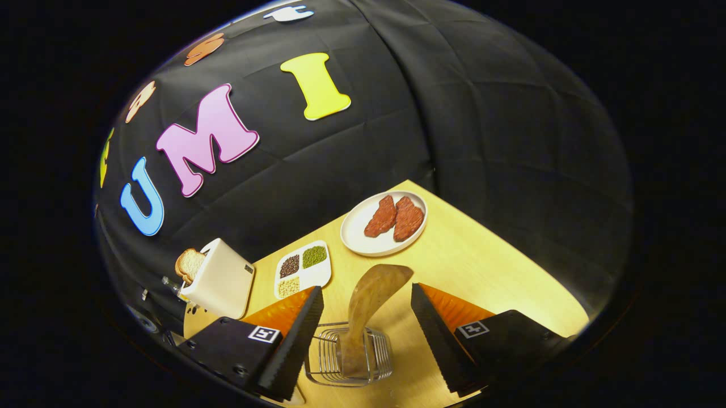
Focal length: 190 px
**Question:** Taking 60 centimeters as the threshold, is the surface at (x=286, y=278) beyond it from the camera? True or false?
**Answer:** False

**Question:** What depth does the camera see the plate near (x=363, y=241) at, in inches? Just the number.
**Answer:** 15

